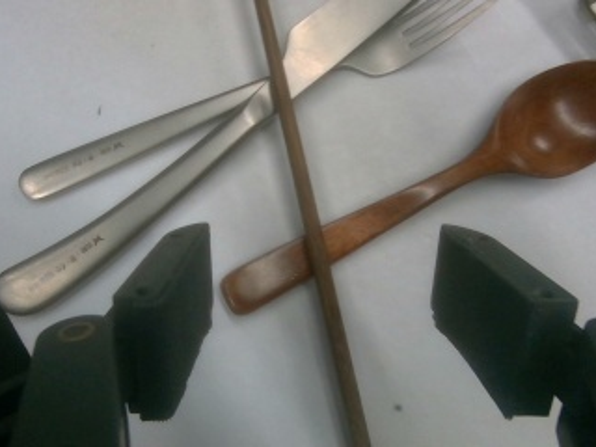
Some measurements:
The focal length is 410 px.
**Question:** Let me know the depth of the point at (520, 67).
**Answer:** The camera is 17.7 cm from the point at (520, 67).

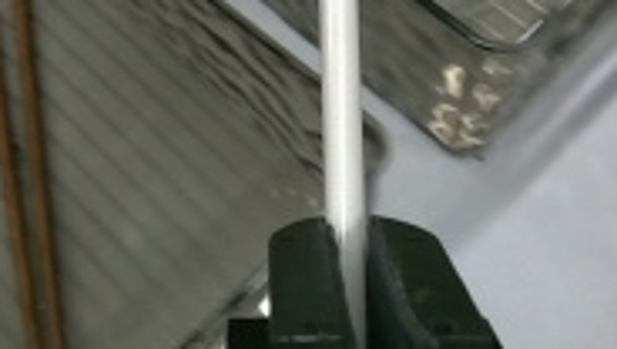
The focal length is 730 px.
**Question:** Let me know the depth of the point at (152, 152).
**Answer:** The camera is 28.4 cm from the point at (152, 152).

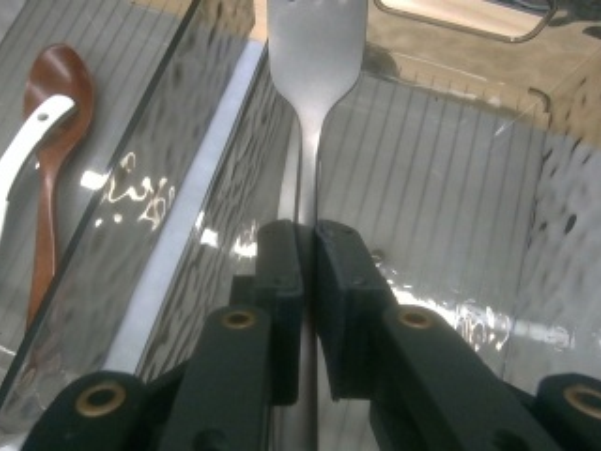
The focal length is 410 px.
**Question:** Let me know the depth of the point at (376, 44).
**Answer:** The camera is 24.5 cm from the point at (376, 44).

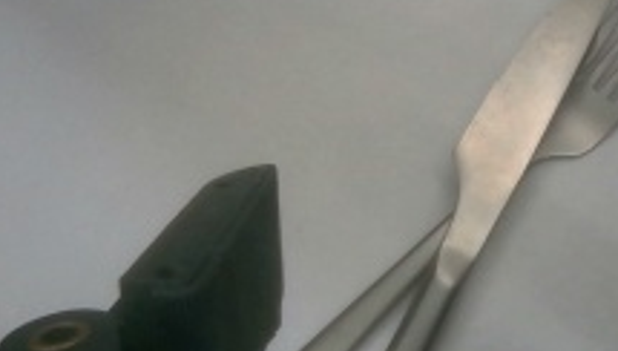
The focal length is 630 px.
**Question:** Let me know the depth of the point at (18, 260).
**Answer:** The camera is 22.3 cm from the point at (18, 260).

